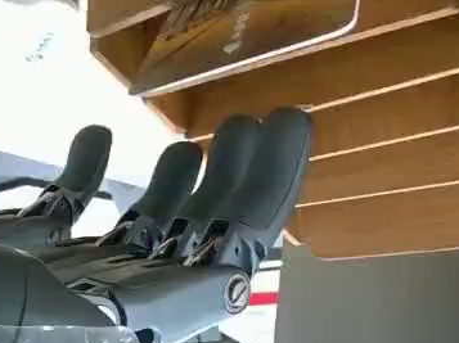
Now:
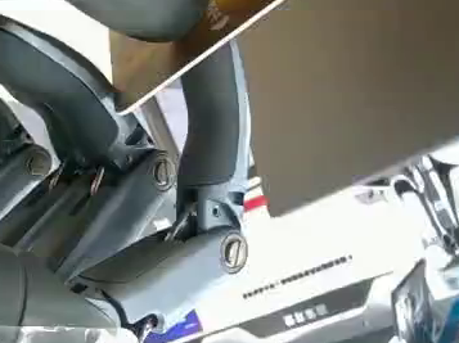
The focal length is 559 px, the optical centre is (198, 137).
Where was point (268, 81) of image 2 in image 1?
[317, 297]
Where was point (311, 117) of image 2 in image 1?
out of view
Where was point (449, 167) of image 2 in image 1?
out of view
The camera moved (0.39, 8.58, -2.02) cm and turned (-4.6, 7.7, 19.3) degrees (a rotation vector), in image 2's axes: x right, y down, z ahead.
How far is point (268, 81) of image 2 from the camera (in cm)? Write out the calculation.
In image 1: (317, 297)
Lens distortion: small
Without the rotation = (317, 297) rotated by (4.6, -7.7, -19.3) degrees = (277, 213)
Shift in y = 213 − 81 = 132 px
Pixels from centre = 213 − 137 = 76 px
Depth = (focal length × move down − pixels from centre × move ahead) ÷ shift = (559 × 8.58 − 76 × (-2.02)) ÷ 132 = (4796.22 − (-153.52)) ÷ 132 = 4949.74 ÷ 132 = 37.5 cm
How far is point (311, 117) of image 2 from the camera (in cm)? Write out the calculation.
In image 1: out of view, so can't triangulate
Depth by eye ≈ 34.6 cm
